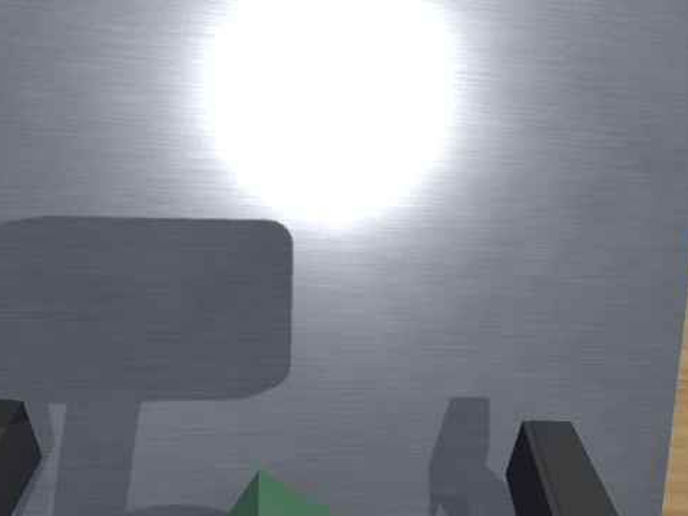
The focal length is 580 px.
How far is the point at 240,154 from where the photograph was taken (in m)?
0.15

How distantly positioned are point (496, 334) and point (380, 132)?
6.4cm

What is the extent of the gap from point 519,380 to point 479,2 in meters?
0.10

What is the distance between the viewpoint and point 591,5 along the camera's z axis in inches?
6.07

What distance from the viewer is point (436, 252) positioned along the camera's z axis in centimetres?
15.7

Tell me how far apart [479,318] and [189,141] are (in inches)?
3.54

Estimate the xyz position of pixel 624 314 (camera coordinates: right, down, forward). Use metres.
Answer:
(0.081, 0.016, 0.167)

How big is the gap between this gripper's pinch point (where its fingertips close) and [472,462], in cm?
6.7

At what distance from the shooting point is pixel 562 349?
0.542 ft

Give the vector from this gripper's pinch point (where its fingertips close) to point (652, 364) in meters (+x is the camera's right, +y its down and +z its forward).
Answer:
(0.106, -0.008, 0.043)

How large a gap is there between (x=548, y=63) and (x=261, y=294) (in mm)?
98

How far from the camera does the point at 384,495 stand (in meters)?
0.16

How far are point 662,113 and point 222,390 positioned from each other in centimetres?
14.2

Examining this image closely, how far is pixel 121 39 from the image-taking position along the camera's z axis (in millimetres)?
139

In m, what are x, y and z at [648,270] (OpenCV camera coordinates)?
(0.088, 0.004, 0.166)

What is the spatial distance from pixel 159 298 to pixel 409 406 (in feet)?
0.24

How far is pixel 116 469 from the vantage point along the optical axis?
0.15 m

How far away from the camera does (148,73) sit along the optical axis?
141mm

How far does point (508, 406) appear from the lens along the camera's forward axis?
0.17m

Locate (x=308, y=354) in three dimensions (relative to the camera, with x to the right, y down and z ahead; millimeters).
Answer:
(-9, 26, 155)
